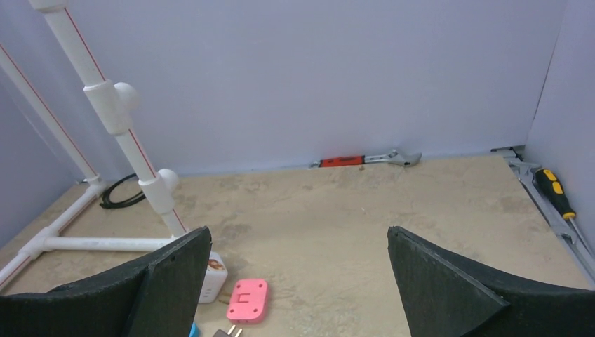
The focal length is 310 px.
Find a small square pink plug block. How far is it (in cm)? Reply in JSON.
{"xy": [246, 309], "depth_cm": 43.5}
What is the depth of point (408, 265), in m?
0.117
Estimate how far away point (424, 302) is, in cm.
10.2
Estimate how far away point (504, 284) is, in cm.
6.9
